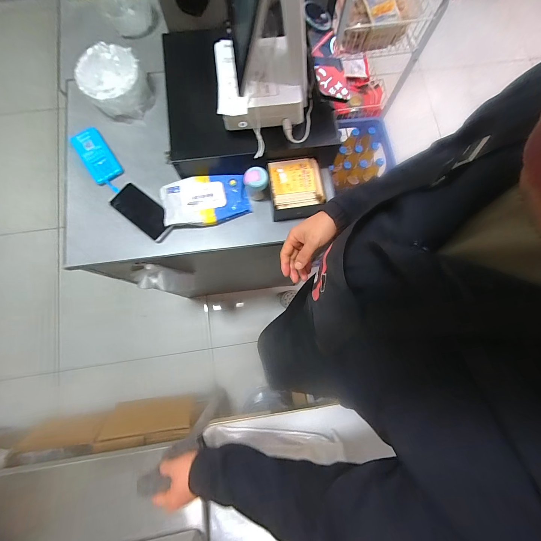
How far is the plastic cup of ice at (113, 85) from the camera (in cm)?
64.8
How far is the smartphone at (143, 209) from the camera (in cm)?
62.1
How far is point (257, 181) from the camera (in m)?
0.59
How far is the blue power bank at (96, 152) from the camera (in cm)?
64.3
